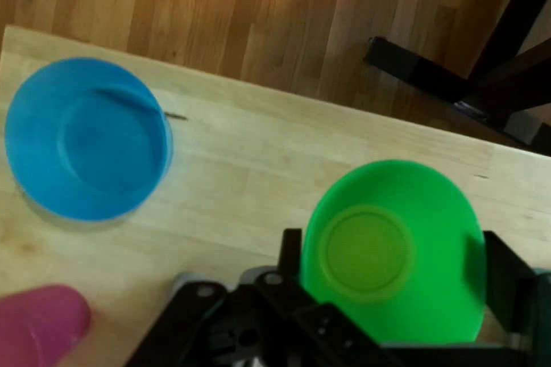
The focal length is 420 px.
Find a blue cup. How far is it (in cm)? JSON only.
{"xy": [86, 126], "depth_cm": 34.3}
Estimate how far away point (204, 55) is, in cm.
120.4
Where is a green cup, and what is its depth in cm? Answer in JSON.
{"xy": [392, 262], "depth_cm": 20.4}
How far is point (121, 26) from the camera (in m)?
1.20
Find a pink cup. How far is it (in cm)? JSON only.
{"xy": [11, 336], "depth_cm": 28.0}
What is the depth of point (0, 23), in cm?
121.3
